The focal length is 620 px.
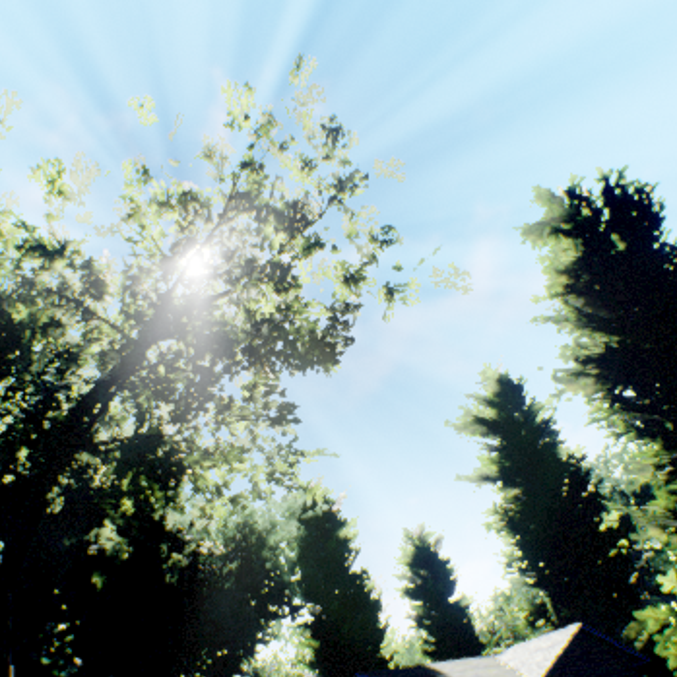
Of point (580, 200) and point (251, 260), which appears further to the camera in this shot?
point (580, 200)

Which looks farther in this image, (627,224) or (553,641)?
(553,641)

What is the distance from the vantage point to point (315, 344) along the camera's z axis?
9.58m

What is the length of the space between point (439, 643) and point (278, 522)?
52.3ft

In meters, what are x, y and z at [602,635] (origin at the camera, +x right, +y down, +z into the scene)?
(13.51, 15.33, 31.09)

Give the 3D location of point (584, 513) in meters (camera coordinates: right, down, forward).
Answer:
(15.57, 11.22, 39.08)

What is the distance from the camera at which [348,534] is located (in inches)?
1626

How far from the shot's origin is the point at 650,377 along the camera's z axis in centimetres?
1552

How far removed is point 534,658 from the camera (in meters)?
28.2

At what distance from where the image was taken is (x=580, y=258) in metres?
16.3

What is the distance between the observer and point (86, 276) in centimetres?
1071

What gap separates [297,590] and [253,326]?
102 feet

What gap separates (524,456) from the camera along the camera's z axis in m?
41.3

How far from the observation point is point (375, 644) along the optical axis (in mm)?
36875

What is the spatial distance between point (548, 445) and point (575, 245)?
91.7 feet

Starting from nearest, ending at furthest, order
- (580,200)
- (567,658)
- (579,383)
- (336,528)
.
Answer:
1. (579,383)
2. (580,200)
3. (567,658)
4. (336,528)

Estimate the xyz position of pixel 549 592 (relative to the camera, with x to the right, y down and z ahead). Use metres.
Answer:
(13.45, 16.33, 38.77)

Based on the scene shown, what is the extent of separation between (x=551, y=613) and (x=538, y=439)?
1252 centimetres

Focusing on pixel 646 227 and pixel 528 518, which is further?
pixel 528 518

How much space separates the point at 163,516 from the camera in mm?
36126

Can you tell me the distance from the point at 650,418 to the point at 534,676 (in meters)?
15.9

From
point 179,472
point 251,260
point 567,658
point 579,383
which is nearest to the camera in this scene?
point 179,472

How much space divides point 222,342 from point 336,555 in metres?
33.0
